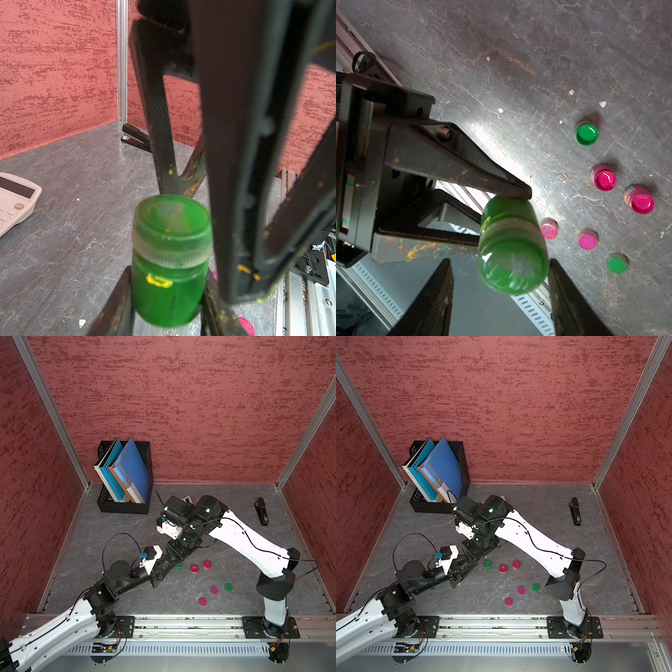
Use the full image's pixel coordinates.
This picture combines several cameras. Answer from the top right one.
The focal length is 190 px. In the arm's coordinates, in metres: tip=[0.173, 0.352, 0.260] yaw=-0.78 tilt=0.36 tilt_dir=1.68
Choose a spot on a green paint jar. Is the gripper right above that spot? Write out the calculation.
Green paint jar: pixel (507, 214)
Where the gripper would land: (502, 272)
Offset right in the picture ≈ 0.000 m
Offset up in the picture ≈ 0.027 m
Picture right, in the arm's axes = (cos(yaw), sin(yaw)) = (cos(-0.78), sin(-0.78)) = (0.711, -0.703)
Picture up, in the arm's axes = (-sin(yaw), cos(yaw)) = (0.703, 0.711)
Move = offset right · picture right + offset up · picture up = 0.000 · (0.711, -0.703) + 0.027 · (0.703, 0.711) = (0.019, 0.019) m
Target = tip + move = (0.173, 0.352) + (0.019, 0.019) = (0.192, 0.371) m
Length of the move = √(0.019² + 0.019²) = 0.027 m
Lined up (within 0.02 m)? 0.027 ≥ 0.02, so no
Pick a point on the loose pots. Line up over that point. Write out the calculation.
Loose pots: pixel (604, 178)
Where the gripper would land: (502, 272)
Offset right in the picture ≈ 0.094 m
Offset up in the picture ≈ -0.014 m (measured parallel to the ground, though from here the point appears above the landing spot)
Picture right, in the arm's axes = (cos(yaw), sin(yaw)) = (cos(-0.78), sin(-0.78)) = (0.711, -0.703)
Picture up, in the arm's axes = (-sin(yaw), cos(yaw)) = (0.703, 0.711)
Move = offset right · picture right + offset up · picture up = 0.094 · (0.711, -0.703) + (-0.014) · (0.703, 0.711) = (0.057, -0.076) m
Target = tip + move = (0.173, 0.352) + (0.057, -0.076) = (0.230, 0.276) m
Length of the move = √(0.057² + (-0.076)²) = 0.095 m
Already lined up (within 0.02 m)? 0.095 ≥ 0.02, so no
